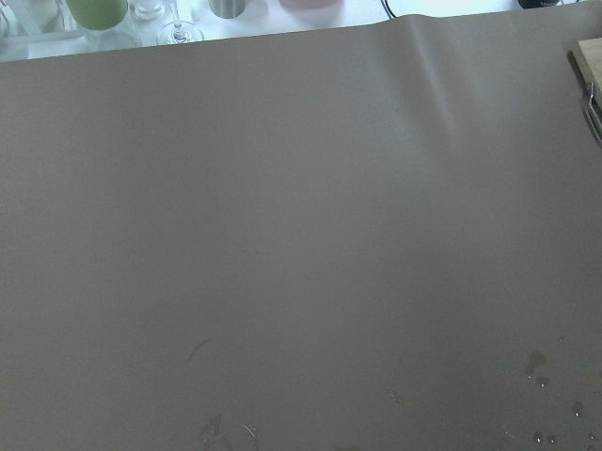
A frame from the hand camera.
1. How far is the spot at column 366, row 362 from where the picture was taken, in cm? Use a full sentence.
The spot at column 366, row 362 is at a depth of 47 cm.
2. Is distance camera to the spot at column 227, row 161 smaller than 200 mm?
no
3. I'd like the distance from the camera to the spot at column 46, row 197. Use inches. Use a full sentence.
The distance between the lens and the spot at column 46, row 197 is 19 in.
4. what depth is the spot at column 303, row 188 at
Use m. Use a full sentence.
The camera sees the spot at column 303, row 188 at a depth of 0.52 m.
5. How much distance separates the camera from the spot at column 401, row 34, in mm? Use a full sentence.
Seen from the camera, the spot at column 401, row 34 lies at a depth of 594 mm.
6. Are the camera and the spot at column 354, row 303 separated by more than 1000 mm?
no
